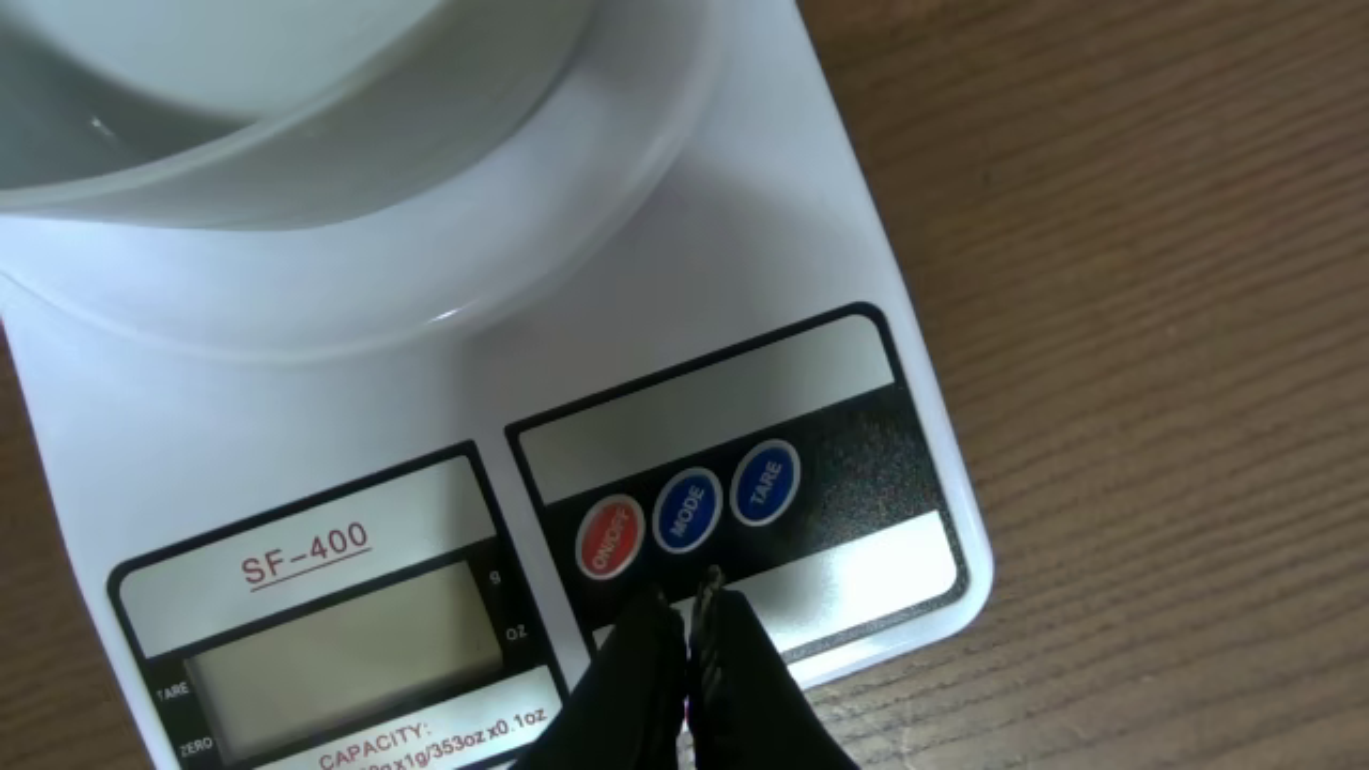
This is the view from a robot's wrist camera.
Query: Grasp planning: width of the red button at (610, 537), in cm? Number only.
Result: 1.1
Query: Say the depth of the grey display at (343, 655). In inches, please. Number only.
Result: 4.7
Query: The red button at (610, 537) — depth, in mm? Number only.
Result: 120
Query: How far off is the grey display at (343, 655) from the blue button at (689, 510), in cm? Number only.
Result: 6.5
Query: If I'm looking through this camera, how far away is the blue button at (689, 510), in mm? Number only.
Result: 120
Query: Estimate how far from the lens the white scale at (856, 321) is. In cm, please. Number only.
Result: 12.0
